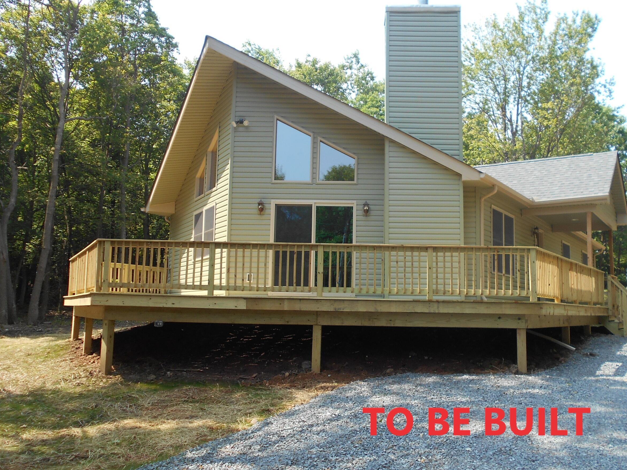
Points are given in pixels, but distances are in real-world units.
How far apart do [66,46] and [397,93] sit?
15512 millimetres

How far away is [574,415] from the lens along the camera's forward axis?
19.5 ft

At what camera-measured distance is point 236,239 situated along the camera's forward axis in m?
11.0

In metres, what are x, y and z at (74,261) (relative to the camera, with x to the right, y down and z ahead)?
(-5.06, 0.56, 11.85)

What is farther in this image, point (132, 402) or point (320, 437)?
point (132, 402)

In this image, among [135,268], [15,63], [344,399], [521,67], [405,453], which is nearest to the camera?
[405,453]

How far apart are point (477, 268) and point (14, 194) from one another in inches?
660

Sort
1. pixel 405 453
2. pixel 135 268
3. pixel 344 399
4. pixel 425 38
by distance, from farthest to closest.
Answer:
pixel 425 38, pixel 135 268, pixel 344 399, pixel 405 453

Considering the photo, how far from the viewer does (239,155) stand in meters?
11.2

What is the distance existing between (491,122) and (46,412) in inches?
1090

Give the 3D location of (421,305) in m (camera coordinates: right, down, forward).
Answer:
(1.70, 1.11, 8.58)

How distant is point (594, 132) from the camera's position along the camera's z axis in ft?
91.1

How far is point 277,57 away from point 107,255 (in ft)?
100

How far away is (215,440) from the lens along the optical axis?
5745 millimetres

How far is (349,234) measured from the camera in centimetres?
1094

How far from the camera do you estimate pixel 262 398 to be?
7386mm

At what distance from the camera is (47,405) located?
24.7ft

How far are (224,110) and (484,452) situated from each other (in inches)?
364

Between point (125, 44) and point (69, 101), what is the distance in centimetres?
367

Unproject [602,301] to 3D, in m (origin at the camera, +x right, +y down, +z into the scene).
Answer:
(6.88, 1.60, 12.79)

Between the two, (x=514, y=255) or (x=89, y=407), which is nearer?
(x=89, y=407)

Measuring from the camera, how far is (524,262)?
8.96 m

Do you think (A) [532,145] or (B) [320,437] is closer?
(B) [320,437]
